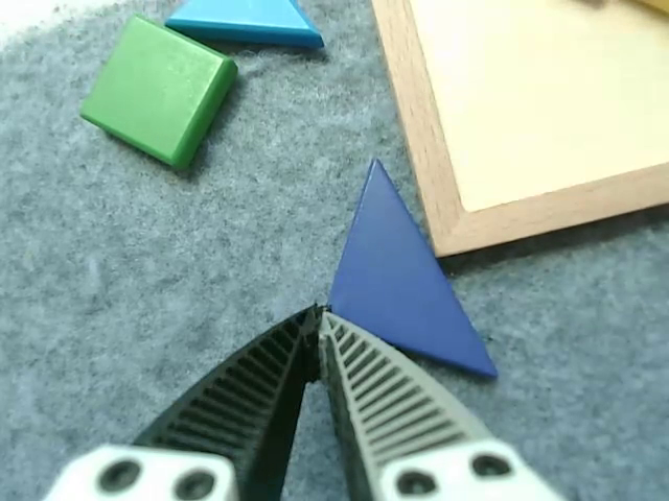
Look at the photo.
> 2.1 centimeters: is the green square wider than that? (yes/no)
yes
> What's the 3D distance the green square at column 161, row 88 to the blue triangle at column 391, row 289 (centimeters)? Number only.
8.7
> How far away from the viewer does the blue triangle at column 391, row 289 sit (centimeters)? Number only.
12.5
